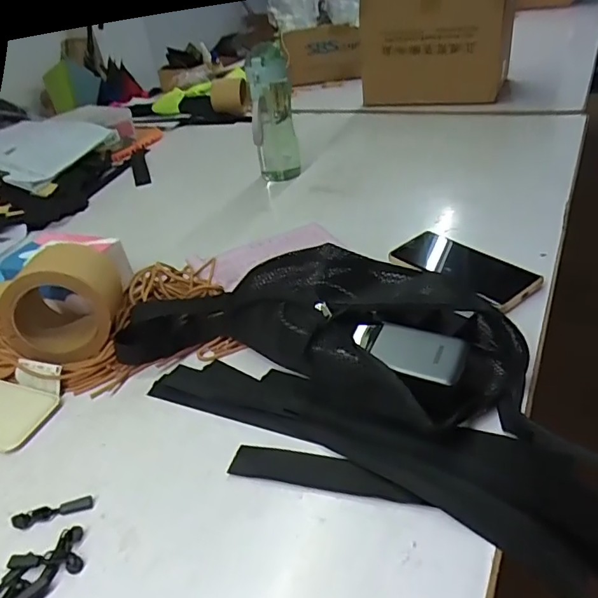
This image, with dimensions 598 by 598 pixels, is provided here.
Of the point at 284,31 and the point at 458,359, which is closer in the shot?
the point at 458,359

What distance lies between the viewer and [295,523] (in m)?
0.36

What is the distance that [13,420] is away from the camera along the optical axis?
46.8 centimetres

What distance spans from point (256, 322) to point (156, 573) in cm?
22.6

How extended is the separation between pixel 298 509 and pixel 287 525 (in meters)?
0.01

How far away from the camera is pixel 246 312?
49.2 cm

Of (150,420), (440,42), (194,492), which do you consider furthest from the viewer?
(440,42)

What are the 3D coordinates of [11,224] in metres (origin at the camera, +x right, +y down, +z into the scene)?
(-0.471, -0.122, 0.822)

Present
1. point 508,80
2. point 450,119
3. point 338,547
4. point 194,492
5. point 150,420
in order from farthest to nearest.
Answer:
point 508,80 > point 450,119 > point 150,420 > point 194,492 > point 338,547

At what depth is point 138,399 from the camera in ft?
1.57

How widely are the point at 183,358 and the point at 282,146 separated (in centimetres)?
45.4

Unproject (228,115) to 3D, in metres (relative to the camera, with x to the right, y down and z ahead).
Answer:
(-0.170, -0.440, 1.203)

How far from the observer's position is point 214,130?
121.0 centimetres

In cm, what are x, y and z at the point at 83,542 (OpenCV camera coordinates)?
(-15.8, 17.8, 36.7)

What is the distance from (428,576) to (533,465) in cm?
11.6

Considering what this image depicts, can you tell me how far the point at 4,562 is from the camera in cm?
35.7

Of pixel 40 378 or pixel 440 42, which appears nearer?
pixel 40 378

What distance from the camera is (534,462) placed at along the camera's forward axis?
373mm

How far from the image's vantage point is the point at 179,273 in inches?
22.97

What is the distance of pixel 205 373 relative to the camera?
494 mm

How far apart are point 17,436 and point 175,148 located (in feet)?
3.11

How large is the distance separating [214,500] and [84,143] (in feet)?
2.66
